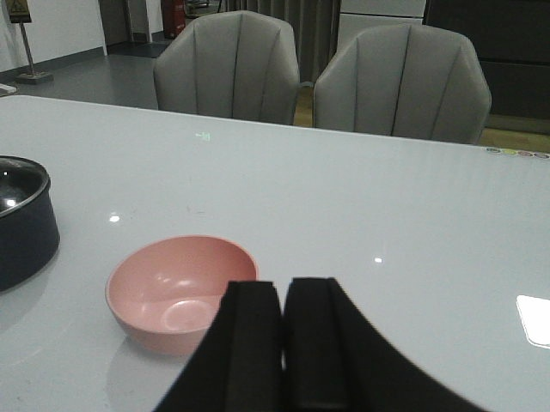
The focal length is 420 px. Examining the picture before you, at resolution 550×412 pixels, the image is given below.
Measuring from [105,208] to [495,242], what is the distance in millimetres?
528

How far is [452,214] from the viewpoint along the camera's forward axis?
0.609 meters

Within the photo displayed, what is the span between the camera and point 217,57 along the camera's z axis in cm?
138.1

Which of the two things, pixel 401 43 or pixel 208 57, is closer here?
pixel 401 43

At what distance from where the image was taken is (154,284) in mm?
426

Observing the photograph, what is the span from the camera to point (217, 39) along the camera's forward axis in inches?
53.91

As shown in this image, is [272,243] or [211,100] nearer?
[272,243]

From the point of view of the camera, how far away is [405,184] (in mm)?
686

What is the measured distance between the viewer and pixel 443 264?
507 mm

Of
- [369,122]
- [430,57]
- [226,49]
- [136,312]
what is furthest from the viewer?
[226,49]

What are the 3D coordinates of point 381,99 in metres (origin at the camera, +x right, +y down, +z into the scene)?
(0.325, -0.286, 1.262)

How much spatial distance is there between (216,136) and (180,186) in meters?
0.220

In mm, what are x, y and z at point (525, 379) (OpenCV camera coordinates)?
(218, 159, 368)

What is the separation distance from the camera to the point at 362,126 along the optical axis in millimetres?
1288

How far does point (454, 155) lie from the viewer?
0.788 metres

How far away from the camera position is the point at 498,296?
1.511 ft

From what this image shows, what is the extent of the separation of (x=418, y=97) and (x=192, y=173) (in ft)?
2.616

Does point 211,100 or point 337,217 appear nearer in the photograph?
point 337,217

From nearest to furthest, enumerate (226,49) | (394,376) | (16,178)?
(394,376), (16,178), (226,49)

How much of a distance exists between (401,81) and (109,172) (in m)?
0.898

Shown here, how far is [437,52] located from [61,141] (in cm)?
98.5

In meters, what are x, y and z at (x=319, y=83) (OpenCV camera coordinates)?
(0.133, -0.321, 1.208)

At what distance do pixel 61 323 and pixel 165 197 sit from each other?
255mm
